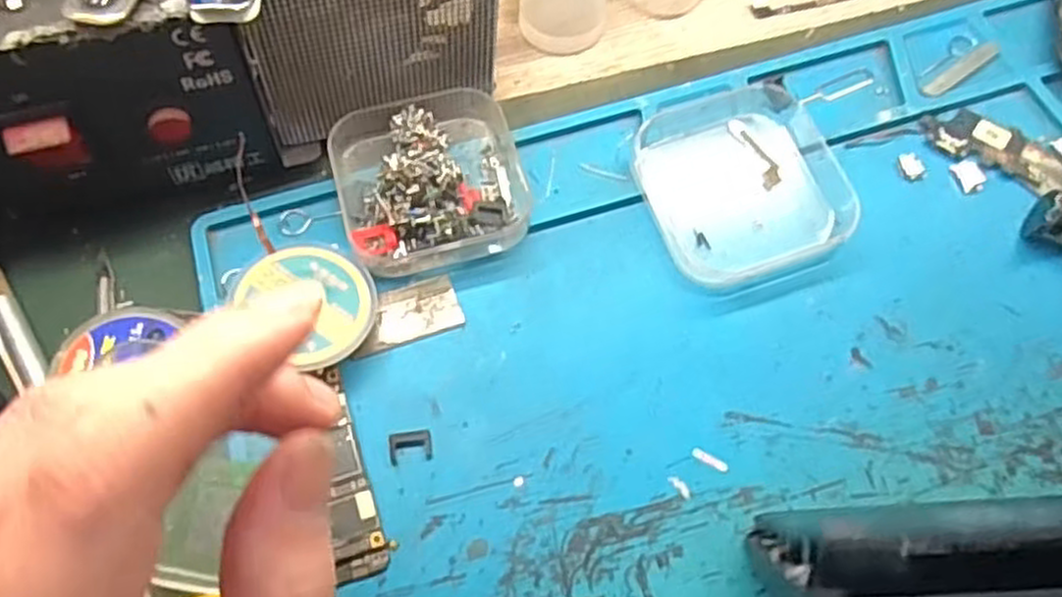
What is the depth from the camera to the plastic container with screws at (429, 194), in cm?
26.8
